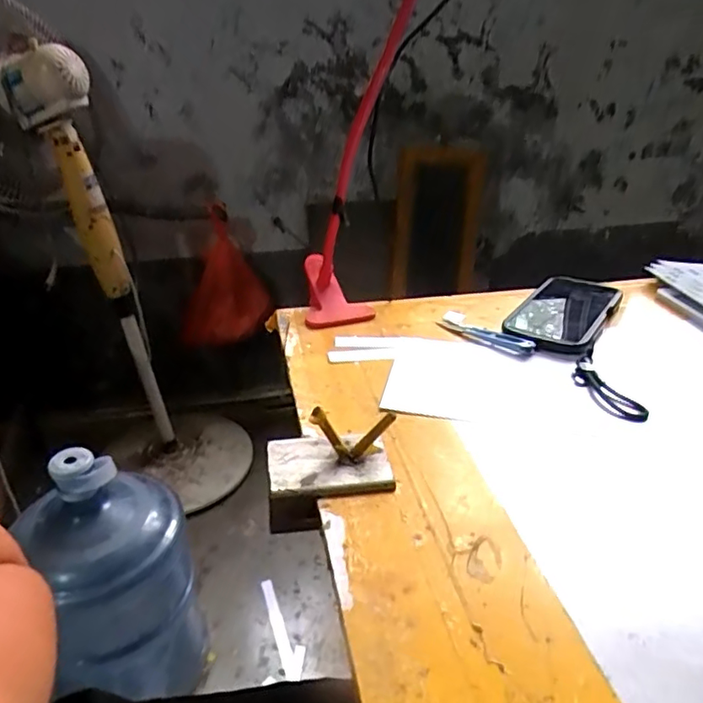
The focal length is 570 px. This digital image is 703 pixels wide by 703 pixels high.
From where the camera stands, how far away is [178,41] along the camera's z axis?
4.605 ft

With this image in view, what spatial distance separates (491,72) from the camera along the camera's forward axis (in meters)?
1.684

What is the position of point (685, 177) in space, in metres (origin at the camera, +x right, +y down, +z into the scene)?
(0.950, -0.495, 1.611)

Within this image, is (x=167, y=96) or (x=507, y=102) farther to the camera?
(x=507, y=102)

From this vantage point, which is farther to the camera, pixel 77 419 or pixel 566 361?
pixel 77 419

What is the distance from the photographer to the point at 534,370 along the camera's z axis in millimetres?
512

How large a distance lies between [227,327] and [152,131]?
1.734ft

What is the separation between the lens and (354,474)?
1.224ft

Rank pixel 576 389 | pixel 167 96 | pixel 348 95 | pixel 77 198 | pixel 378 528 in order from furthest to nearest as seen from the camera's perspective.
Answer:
1. pixel 348 95
2. pixel 167 96
3. pixel 77 198
4. pixel 576 389
5. pixel 378 528

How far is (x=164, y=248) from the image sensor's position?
146.8cm

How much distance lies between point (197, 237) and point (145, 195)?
159mm

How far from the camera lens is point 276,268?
157.2cm

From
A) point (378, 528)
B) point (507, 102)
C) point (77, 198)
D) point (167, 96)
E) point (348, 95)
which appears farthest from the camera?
point (507, 102)

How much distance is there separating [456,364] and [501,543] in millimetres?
236

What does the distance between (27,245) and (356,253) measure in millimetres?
825

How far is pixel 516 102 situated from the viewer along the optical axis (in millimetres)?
1635

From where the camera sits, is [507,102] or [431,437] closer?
[431,437]

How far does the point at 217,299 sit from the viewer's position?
1554 millimetres

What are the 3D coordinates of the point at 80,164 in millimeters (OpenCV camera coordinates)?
(-529, -365, 1107)

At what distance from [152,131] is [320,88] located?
43.4 cm

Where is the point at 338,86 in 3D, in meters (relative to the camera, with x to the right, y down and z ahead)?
(-0.034, -0.681, 1.455)

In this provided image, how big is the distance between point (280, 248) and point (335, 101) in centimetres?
41.0

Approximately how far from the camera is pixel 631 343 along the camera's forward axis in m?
0.567
